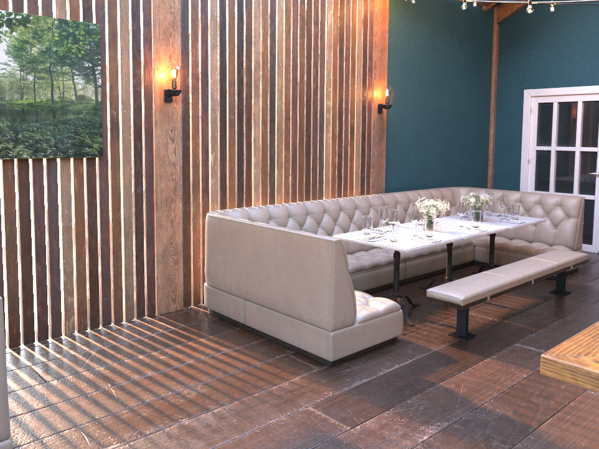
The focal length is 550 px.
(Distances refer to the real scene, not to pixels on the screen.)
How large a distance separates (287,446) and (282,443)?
4 centimetres

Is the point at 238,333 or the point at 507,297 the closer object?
the point at 238,333

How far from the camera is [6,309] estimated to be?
398 cm

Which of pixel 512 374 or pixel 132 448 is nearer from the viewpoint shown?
pixel 132 448

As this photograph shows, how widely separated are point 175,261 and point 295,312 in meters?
1.41

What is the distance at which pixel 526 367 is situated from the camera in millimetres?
3757

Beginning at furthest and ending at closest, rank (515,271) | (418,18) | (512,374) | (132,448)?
1. (418,18)
2. (515,271)
3. (512,374)
4. (132,448)

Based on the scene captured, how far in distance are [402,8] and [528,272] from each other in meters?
3.58

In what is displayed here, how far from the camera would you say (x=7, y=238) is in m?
3.87

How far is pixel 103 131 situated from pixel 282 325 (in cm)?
201

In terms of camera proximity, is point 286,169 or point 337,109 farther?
point 337,109

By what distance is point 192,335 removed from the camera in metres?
4.27

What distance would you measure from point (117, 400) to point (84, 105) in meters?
2.11

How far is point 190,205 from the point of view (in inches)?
192

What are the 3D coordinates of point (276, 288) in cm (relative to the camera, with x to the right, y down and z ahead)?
(-16, 46, 403)

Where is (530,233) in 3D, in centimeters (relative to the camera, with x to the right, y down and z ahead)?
(275, 10, 656)

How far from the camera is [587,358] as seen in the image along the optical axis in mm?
1353

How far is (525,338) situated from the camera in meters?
4.28

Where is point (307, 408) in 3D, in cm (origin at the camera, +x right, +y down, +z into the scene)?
(4, 103, 318)

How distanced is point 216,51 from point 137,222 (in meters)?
1.64

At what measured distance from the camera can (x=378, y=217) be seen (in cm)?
477

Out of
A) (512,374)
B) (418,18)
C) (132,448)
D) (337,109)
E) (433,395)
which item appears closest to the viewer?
(132,448)

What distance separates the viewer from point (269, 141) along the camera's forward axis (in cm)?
533
